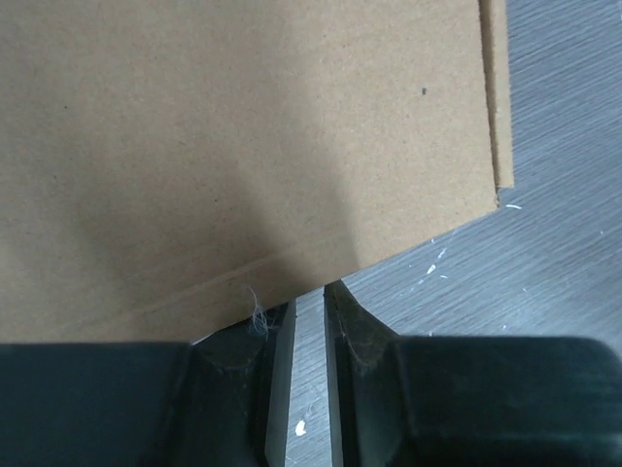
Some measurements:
lens-to-spot at 508,202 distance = 18 centimeters.
lens-to-spot at 489,316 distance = 20 centimeters.
lens-to-spot at 464,46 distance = 10 centimeters.
lens-to-spot at 565,315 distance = 23 centimeters.
lens-to-spot at 321,433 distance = 19 centimeters.
